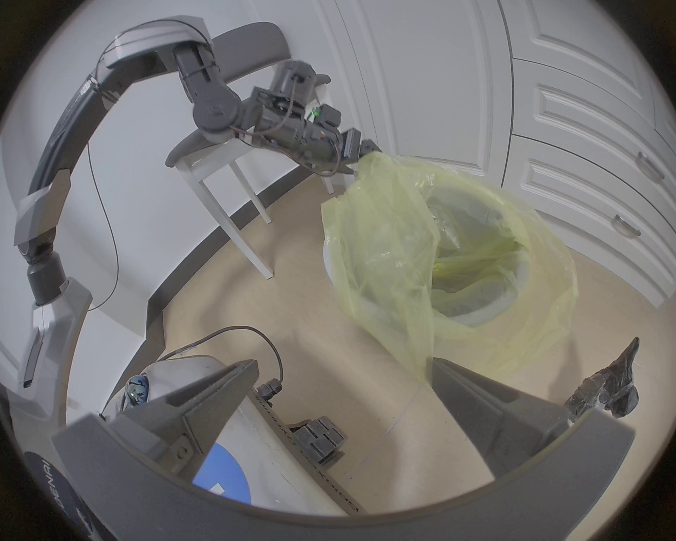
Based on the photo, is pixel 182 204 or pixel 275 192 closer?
pixel 182 204

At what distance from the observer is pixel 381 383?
0.301m

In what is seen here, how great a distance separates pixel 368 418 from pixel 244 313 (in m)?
0.443

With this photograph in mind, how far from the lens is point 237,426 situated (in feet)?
0.375

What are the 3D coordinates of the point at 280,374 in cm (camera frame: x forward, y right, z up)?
(36.3, -12.7, -23.0)

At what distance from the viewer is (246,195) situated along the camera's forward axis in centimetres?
84.5

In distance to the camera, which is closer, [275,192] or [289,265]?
[289,265]

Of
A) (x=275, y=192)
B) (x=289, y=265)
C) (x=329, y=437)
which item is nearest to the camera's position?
(x=329, y=437)

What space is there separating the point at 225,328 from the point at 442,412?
0.595 m

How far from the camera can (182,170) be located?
285 millimetres

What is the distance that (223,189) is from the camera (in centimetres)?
75.3

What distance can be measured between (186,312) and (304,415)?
674mm

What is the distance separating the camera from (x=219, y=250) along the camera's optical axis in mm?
832

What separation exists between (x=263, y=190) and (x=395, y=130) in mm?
721

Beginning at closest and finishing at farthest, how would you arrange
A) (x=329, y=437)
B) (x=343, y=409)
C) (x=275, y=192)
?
(x=329, y=437) → (x=343, y=409) → (x=275, y=192)

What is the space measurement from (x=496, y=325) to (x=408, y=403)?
0.234 metres

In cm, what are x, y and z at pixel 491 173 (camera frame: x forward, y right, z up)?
(36.3, 41.5, 26.3)

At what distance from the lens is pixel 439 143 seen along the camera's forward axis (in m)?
0.407

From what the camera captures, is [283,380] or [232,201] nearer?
[283,380]

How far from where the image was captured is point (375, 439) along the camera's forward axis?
9.48 inches

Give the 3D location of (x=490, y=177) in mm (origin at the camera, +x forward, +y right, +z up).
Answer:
(373, 417, 257)

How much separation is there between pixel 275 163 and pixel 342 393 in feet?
3.427

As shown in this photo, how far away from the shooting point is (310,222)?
71.4 cm
